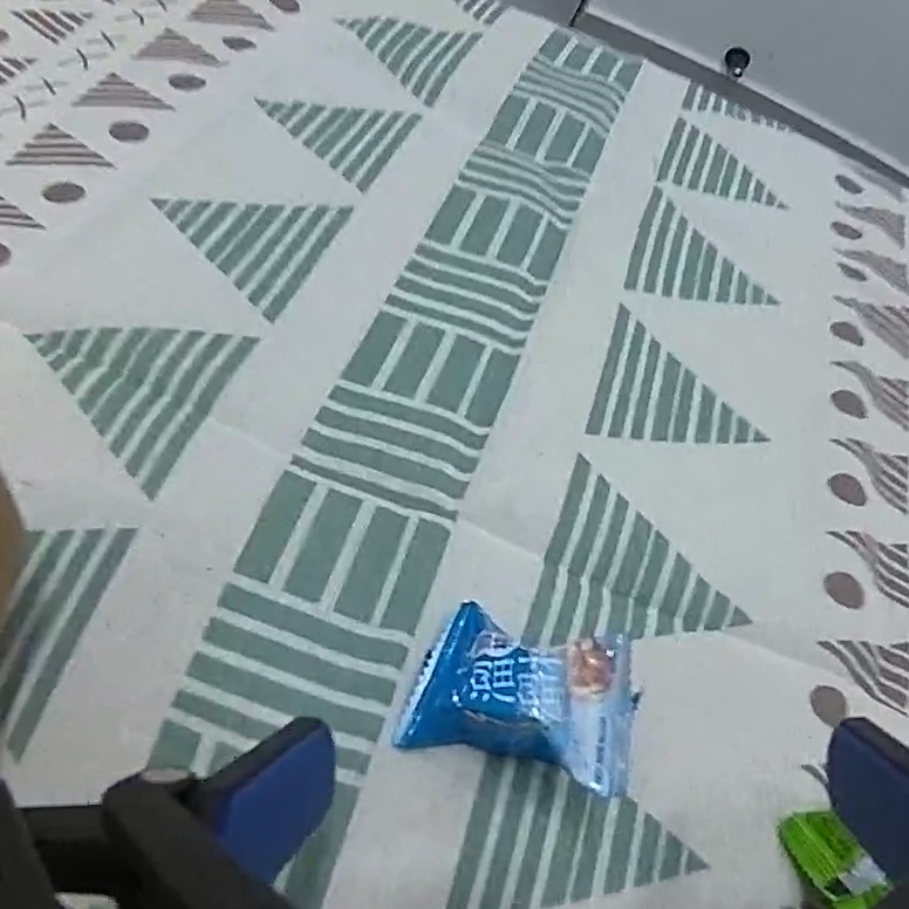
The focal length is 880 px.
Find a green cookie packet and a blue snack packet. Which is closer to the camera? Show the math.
Green cookie packet: at (832, 865), depth ≈ 23.3 cm
Blue snack packet: at (559, 705), depth ≈ 21.2 cm
Compare the depths: 21.2 < 23.3
Closer to the camera: blue snack packet
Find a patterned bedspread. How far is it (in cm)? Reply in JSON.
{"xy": [350, 299], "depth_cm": 29.4}
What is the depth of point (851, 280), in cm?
40.5
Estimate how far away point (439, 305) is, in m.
0.307
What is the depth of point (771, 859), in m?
0.242
